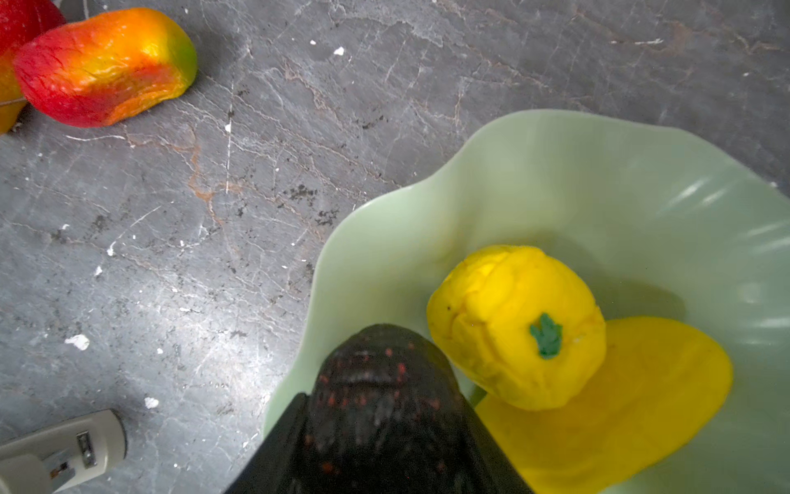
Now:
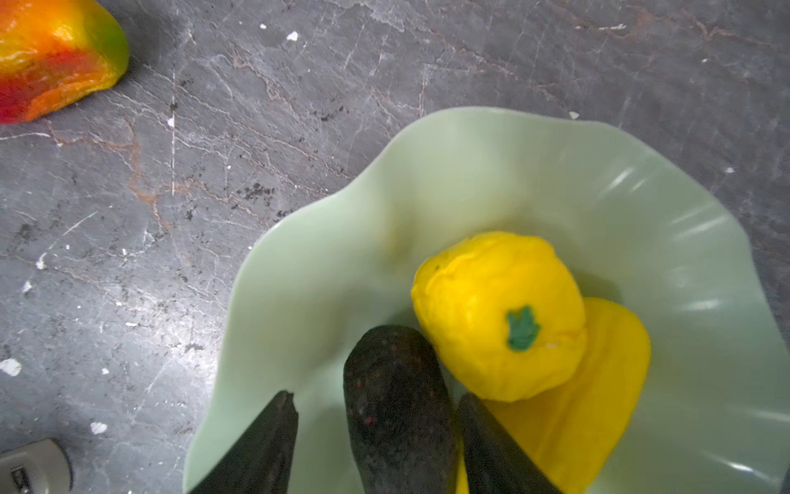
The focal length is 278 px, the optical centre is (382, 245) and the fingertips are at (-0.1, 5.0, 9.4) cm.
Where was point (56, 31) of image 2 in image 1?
[145, 49]
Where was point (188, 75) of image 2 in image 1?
[245, 86]
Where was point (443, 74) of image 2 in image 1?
[479, 86]
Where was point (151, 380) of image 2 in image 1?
[199, 362]
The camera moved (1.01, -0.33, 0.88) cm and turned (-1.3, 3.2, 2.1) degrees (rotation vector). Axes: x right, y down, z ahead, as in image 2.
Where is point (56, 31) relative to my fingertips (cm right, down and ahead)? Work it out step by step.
In image 1: (145, 49)
Lens distortion: small
Corrected for the turn = (145, 49) rotated by (1.3, -3.2, -2.1) degrees = (105, 38)
Disparity in x = 105 − 56 = 49 px
Pixels from centre = 105 − 382 = -277 px
Depth = (focal length × move right − pixels from centre × move ahead) ÷ disparity = (278 × 1.01 − (-277) × 0.88) ÷ 49 = (280.78 − (-243.76)) ÷ 49 = 524.54 ÷ 49 = 10.7 cm
Right of the camera ≈ -12.6 cm
Down from the camera ≈ -7.7 cm
From the fingertips = (right, down, depth) − fingertips = (-12.6, -7.7, 10.7) − (-0.1, 5.0, 9.4) = (-12.5, -12.7, 1.3) cm
Between the fingers? no
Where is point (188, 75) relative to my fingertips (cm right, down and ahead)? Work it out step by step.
In image 1: (245, 86)
Lens distortion: small
Corrected for the turn = (245, 86) rotated by (1.3, -3.2, -2.1) degrees = (217, 78)
Disparity in x = 217 − 188 = 29 px
Pixels from centre = 217 − 382 = -165 px
Depth = (focal length × move right − pixels from centre × move ahead) ÷ disparity = (278 × 1.01 − (-165) × 0.88) ÷ 29 = (280.78 − (-145.2)) ÷ 29 = 425.98 ÷ 29 = 14.7 cm
Right of the camera ≈ -10.3 cm
Down from the camera ≈ -8.4 cm
From the fingertips = (right, down, depth) − fingertips = (-10.3, -8.4, 14.7) − (-0.1, 5.0, 9.4) = (-10.2, -13.4, 5.3) cm
Between the fingers? no
